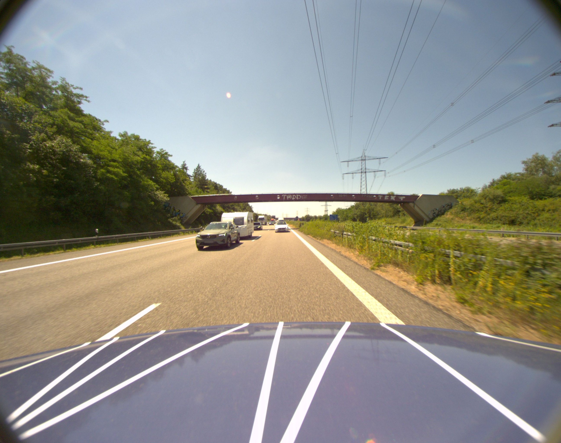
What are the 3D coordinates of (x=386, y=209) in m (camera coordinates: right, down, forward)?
(35.21, -4.85, 66.22)

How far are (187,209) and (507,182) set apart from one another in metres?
70.3

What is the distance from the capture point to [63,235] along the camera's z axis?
16.1m

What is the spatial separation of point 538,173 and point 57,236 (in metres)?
81.1

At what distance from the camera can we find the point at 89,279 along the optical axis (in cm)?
621

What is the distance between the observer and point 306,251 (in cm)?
1033

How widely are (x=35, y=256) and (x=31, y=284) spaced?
10179 mm

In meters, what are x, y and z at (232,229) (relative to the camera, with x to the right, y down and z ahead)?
(-3.12, 0.37, 12.46)

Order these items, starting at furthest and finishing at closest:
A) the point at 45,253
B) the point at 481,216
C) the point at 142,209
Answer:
the point at 481,216, the point at 142,209, the point at 45,253

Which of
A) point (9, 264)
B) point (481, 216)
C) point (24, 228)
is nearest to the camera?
point (9, 264)

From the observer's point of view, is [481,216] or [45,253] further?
[481,216]

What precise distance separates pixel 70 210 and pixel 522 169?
80.6 metres

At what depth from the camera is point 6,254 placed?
1151 cm

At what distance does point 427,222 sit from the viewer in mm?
36778

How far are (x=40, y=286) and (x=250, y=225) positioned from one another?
13448mm

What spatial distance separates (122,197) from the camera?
21463mm

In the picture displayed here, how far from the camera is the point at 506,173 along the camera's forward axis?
174 ft

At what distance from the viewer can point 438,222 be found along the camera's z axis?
33839 millimetres

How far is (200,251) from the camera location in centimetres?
1155

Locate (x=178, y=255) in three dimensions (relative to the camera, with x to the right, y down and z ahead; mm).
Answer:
(-5500, 1664, 10466)

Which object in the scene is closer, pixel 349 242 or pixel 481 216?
pixel 349 242

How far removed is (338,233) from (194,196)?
41.2m
